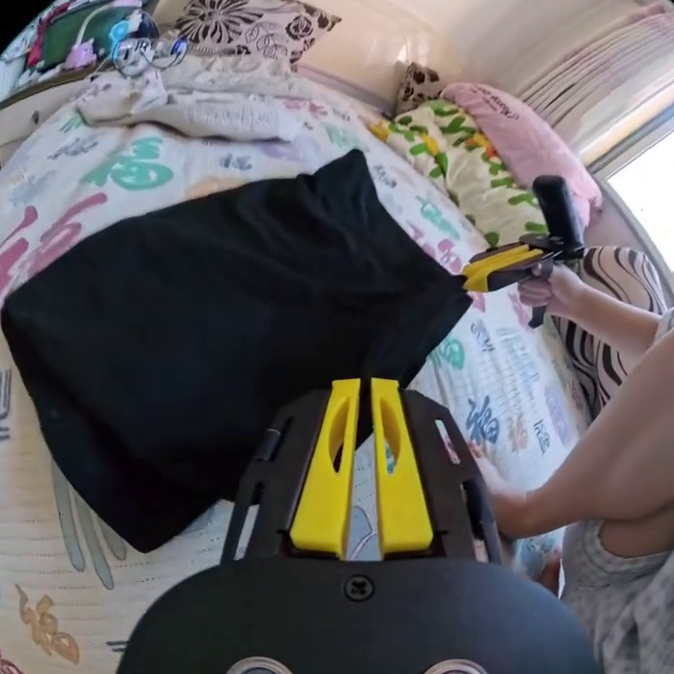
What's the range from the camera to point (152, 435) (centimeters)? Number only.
17.6
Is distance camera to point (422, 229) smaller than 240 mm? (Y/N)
N
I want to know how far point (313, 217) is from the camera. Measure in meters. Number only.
0.377
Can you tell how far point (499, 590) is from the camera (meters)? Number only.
0.033
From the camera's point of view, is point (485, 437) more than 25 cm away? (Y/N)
Y
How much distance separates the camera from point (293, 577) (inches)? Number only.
1.6
